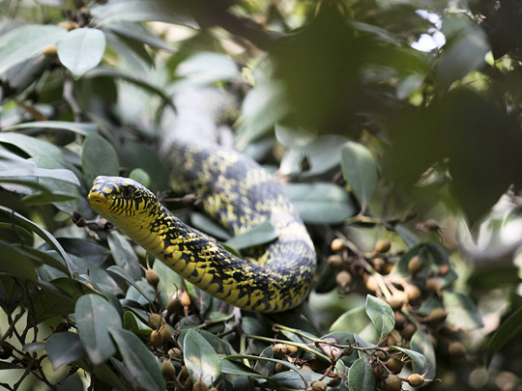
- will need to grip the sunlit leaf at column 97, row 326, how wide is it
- 0.027 m
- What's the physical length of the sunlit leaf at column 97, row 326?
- 0.043 m
